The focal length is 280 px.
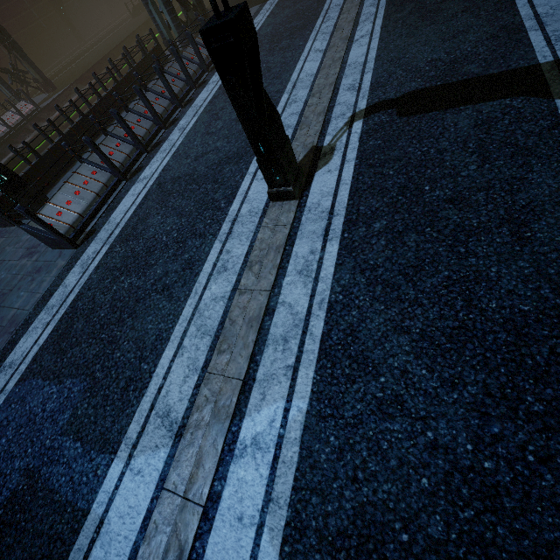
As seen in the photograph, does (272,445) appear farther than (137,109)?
No

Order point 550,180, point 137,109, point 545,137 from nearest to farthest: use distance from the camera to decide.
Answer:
point 550,180 < point 545,137 < point 137,109

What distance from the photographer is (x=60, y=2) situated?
30.3m

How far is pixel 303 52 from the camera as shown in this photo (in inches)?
333

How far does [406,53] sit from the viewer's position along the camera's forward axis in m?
6.38

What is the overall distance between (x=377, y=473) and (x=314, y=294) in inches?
79.2

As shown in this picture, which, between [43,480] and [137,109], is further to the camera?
[137,109]

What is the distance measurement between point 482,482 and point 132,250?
20.4 ft

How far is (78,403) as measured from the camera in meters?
4.05

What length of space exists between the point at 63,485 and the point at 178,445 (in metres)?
1.60

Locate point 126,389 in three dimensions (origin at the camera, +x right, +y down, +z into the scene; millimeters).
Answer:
(-2140, 1530, 3902)

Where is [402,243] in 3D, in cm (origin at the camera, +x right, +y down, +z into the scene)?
(162, -48, 371)

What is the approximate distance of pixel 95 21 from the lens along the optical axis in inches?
1384

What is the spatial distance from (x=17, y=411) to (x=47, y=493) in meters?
1.62

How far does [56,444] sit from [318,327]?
3879 millimetres

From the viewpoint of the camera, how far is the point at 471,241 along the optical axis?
11.2ft

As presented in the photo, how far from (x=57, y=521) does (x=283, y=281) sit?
390 centimetres

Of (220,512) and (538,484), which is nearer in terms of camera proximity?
(538,484)

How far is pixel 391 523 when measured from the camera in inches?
90.4

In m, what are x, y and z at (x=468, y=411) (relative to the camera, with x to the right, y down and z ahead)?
(1.70, 1.19, 2.52)

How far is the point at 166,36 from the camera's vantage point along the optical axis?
12.9 metres

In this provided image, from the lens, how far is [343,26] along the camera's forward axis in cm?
848

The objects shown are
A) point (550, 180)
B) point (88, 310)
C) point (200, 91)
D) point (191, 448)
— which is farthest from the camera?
point (200, 91)
